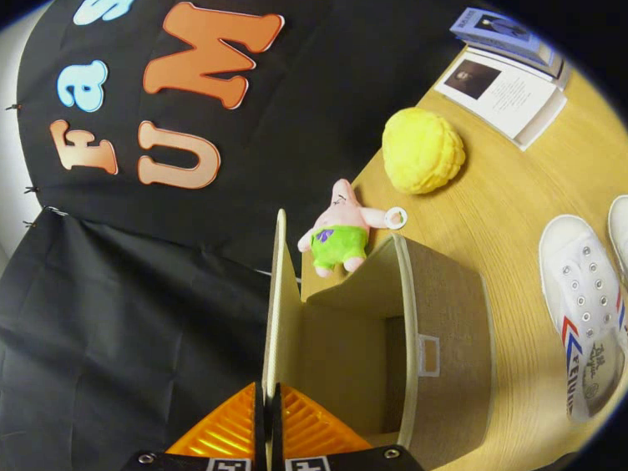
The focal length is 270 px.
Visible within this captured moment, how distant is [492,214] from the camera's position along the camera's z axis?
0.327m

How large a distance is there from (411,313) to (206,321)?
0.917m

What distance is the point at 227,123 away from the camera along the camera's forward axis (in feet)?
2.290

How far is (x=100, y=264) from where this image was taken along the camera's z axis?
2.858ft

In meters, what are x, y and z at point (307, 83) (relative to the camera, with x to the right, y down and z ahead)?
(0.005, -0.450, 0.601)

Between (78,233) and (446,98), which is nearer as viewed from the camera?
(446,98)

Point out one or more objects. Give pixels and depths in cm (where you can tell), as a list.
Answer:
- wooden table (502, 210)
- storage box (450, 335): 20.7 cm

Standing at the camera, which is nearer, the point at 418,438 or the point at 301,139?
the point at 418,438

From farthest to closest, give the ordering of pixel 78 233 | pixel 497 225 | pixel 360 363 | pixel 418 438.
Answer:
pixel 78 233, pixel 360 363, pixel 497 225, pixel 418 438

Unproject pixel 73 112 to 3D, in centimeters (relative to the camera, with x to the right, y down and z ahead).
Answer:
(-77.5, -54.6, 56.9)

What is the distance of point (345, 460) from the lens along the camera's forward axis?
0.056 metres

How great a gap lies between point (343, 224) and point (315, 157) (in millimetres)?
354

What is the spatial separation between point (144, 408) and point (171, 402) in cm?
10.5

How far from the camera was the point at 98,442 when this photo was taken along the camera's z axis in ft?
1.395

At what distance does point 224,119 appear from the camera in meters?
0.687

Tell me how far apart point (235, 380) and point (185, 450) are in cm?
93.1

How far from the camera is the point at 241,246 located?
3.788 ft

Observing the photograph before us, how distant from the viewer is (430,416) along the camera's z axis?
0.148 meters
